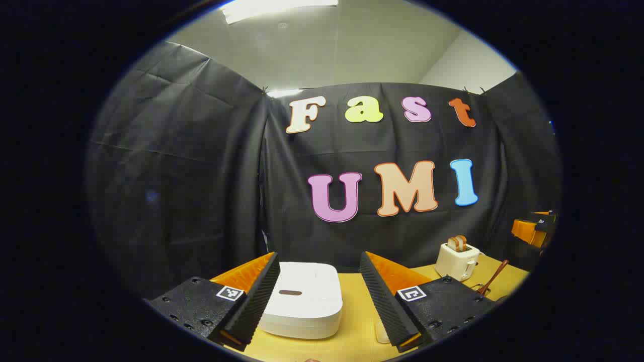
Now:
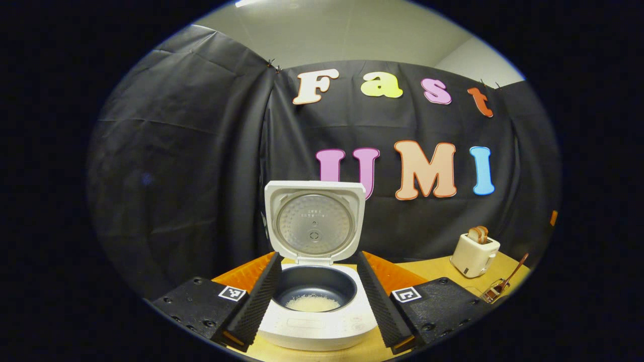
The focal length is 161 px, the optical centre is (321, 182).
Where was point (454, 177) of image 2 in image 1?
[434, 192]
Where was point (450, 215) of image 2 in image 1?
[433, 227]
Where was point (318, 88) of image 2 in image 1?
[307, 117]
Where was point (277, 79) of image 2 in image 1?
[272, 107]
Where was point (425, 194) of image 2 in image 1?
[406, 209]
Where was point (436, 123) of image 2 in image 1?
[415, 142]
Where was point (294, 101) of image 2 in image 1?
[287, 130]
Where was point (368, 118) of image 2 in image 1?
[351, 144]
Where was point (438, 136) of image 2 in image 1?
[418, 154]
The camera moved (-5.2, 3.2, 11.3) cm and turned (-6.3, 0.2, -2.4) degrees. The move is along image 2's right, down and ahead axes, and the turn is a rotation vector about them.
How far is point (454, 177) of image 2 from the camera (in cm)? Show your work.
In image 1: (434, 192)
Lens distortion: too large to triangulate
Depth ≈ 56.2 cm
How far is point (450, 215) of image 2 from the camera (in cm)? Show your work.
In image 1: (433, 227)
Lens distortion: too large to triangulate
Depth ≈ 56.3 cm
